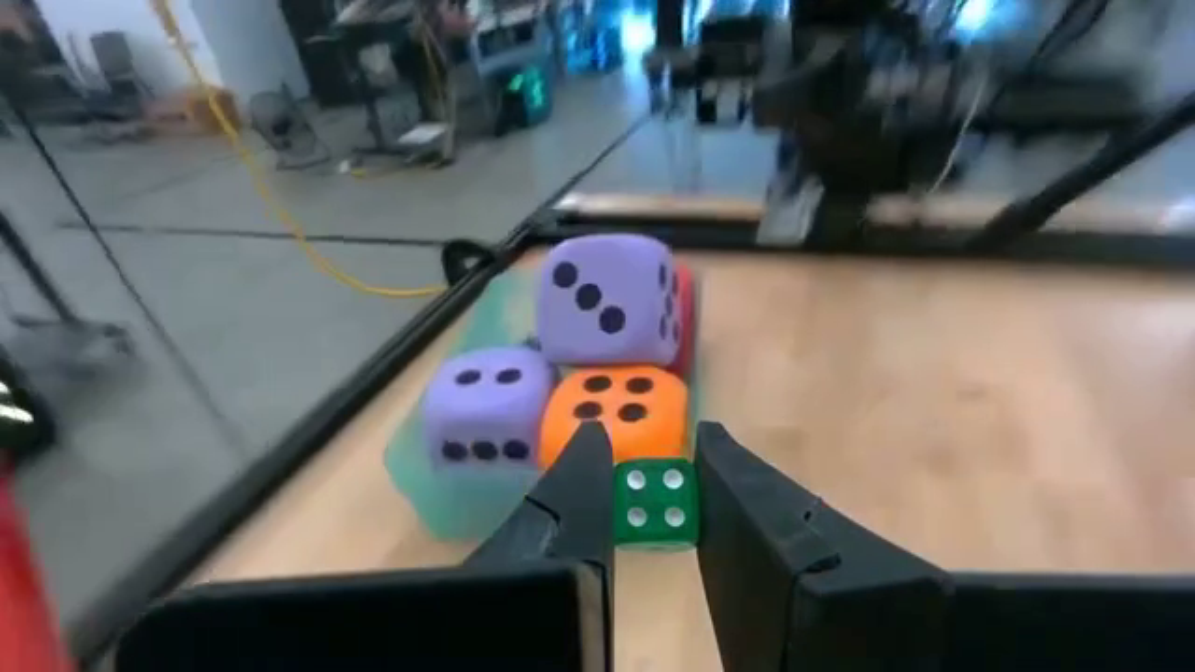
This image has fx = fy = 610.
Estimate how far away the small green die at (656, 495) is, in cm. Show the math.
True span ≈ 1.3 cm
Endpoints: (656, 460), (656, 546)
Span in the image = 546 − 460 = 86 px
Depth = focal length × true span ÷ span in the image = 610 × 1.3 ÷ 86 = 9.2 cm
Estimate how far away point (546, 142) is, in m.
4.32
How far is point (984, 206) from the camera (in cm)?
65.4
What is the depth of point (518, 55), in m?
4.67
